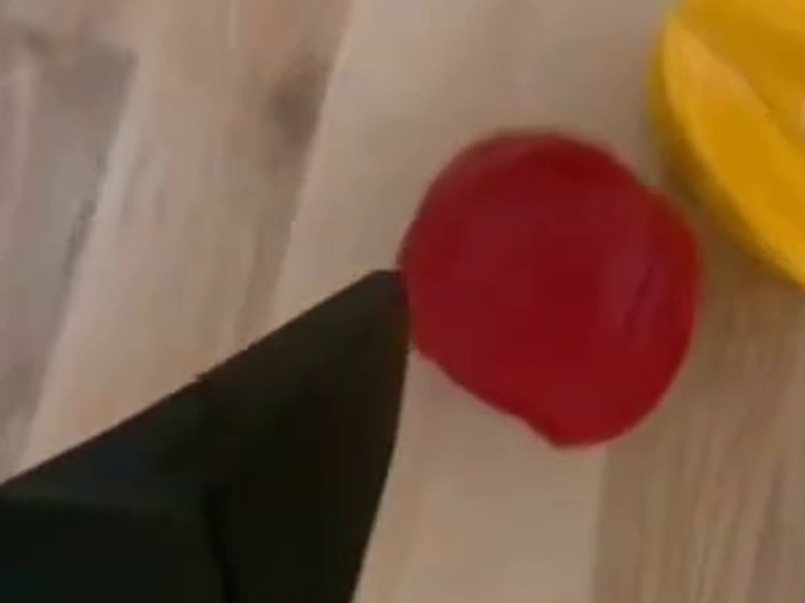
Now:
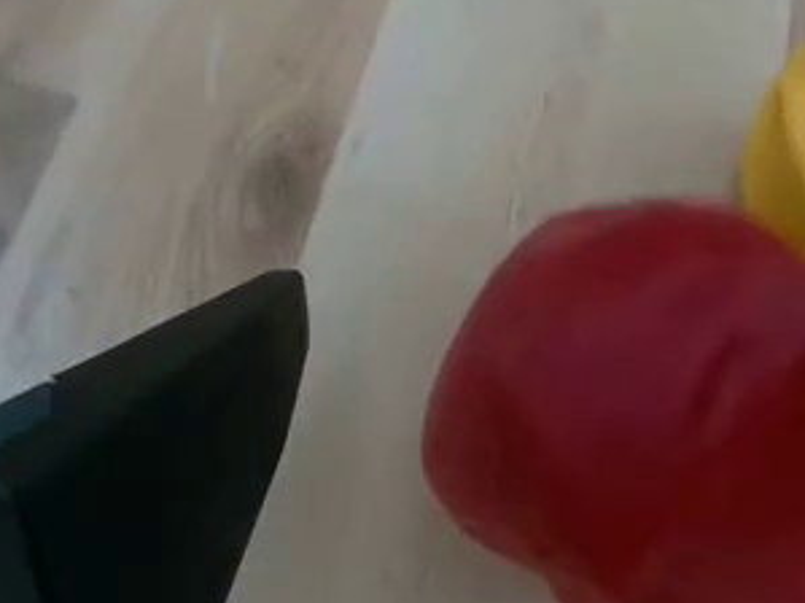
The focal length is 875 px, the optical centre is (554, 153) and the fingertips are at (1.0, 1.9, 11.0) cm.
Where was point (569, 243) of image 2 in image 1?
[480, 170]
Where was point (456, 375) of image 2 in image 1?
[400, 266]
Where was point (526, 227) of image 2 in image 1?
[456, 146]
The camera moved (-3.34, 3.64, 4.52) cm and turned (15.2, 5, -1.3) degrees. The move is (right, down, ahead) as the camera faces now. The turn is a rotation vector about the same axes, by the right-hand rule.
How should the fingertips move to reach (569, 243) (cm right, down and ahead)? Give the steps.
Same point in image 1: (480, 170)
Lens distortion: small
Corrected for the turn = (480, 170) rotated by (-15.2, -5, 1.3) degrees = (394, 408)
Disparity in x = 394 - 569 = -175 px
Pixels from centre = 394 - 554 = -160 px
Depth = (focal length * move right - pixels from centre * move ahead) / disparity = (875 * (-3.34) - (-160) * 4.52) / (-175) = (-2922.5 - (-723.2)) / (-175) = -2199.3 / (-175) = 12.6 cm
Right of the camera = (x - centre x) * depth / focal length = (569 - 554) * 12.6 / 875 = 0.2 cm
Down from the camera = (y - centre y) * depth / focal length = (243 - 153) * 12.6 / 875 = 1.3 cm
Offset = (right, down, depth) - fingertips = (0.2, 1.3, 12.6) - (1.0, 1.9, 11.0) = (-0.8, -0.6, 1.6) cm
If I closed now, would that point be between the fingertips? no
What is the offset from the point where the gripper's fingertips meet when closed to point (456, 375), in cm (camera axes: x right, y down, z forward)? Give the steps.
Same point in image 1: (400, 266)
Lens distortion: small
Corrected for the turn = (400, 266) rotated by (-15.2, -5, 1.3) degrees = (299, 517)
Disparity in x = 299 - 456 = -157 px
Pixels from centre = 299 - 554 = -255 px
Depth = (focal length * move right - pixels from centre * move ahead) / disparity = (875 * (-3.34) - (-255) * 4.52) / (-157) = (-2922.5 - (-1152.6)) / (-157) = -1769.9 / (-157) = 11.3 cm
Right of the camera = (x - centre x) * depth / focal length = (456 - 554) * 11.3 / 875 = -1.3 cm
Down from the camera = (y - centre y) * depth / focal length = (375 - 153) * 11.3 / 875 = 2.9 cm
Offset = (right, down, depth) - fingertips = (-1.3, 2.9, 11.3) - (1.0, 1.9, 11.0) = (-2.3, 1.0, 0.3) cm
If I closed now, would that point be between the fingertips? maybe
